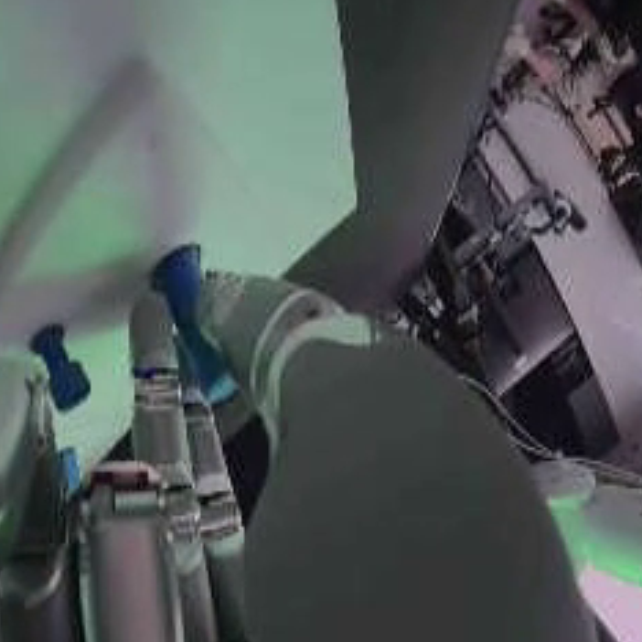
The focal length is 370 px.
Prompt: How distant is pixel 297,220 from pixel 182,209? Use cm. Number only.
Response: 8.1

Prompt: How much farther away does pixel 366,39 sit than pixel 190,127? Use cm. Number only.
Response: 2.3

Prompt: How much extra depth does pixel 418,209 have over pixel 116,278? Use cm. Number only.
Response: 22.9

Prompt: Can you tell how far pixel 297,220 is from the camera? Use cm. Number only.
Response: 19.1

Prompt: Pixel 292,248 is it farther from camera than pixel 182,209? (Y/N)
Response: Y

Prompt: What's the distance between pixel 292,248 and pixel 366,39? Use cm. Number only.
Response: 10.8

